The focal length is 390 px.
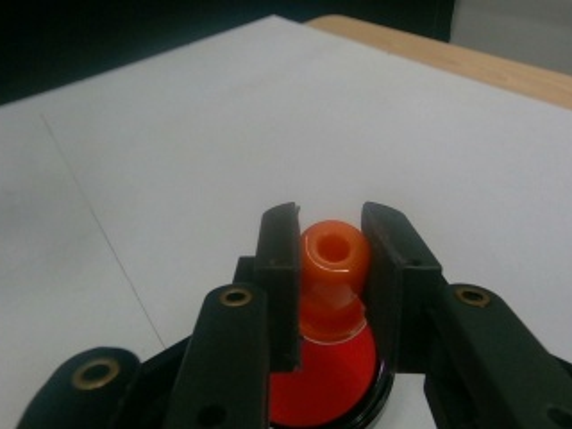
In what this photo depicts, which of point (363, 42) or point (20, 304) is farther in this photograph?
point (363, 42)

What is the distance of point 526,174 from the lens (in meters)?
0.22

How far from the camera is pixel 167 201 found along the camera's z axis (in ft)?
0.80

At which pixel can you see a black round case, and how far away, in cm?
(326,390), 13.5 cm

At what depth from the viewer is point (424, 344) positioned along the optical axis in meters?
0.07

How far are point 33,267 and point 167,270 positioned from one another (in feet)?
0.26

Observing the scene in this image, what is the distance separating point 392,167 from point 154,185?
0.15 metres

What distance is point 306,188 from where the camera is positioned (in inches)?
9.32

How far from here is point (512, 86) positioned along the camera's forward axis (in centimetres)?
33.2

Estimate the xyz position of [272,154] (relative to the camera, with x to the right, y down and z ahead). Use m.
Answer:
(-0.009, -0.041, 0.268)

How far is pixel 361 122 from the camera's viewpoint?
28.5cm

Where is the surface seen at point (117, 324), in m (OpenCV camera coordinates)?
(-0.078, 0.051, 0.182)

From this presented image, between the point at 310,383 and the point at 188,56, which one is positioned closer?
the point at 310,383

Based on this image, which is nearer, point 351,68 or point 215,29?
point 351,68

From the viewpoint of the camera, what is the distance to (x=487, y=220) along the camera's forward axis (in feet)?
0.65

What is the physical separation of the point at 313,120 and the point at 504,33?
1.46m

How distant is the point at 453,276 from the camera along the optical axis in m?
0.18

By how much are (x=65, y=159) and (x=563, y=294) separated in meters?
0.32
